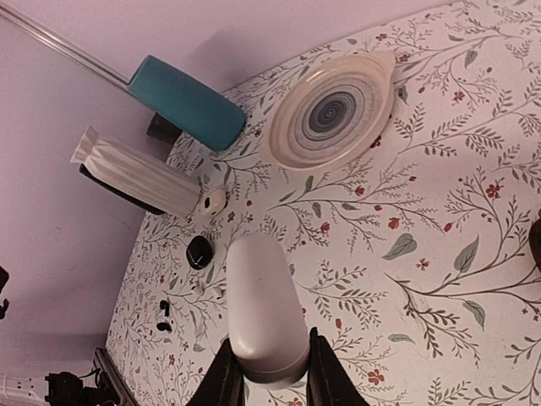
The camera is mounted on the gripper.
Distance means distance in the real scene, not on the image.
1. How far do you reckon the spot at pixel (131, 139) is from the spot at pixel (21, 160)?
The estimated distance from the spot at pixel (21, 160) to the spot at pixel (131, 139) is 32.5 cm.
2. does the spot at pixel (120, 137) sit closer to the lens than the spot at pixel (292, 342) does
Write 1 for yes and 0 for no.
0
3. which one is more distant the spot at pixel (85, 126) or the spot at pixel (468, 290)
Seen from the camera, of the spot at pixel (85, 126) and the spot at pixel (468, 290) the further one is the spot at pixel (85, 126).
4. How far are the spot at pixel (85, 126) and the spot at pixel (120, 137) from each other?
distance from the spot at pixel (85, 126) to the spot at pixel (120, 137) is roughly 10.9 cm
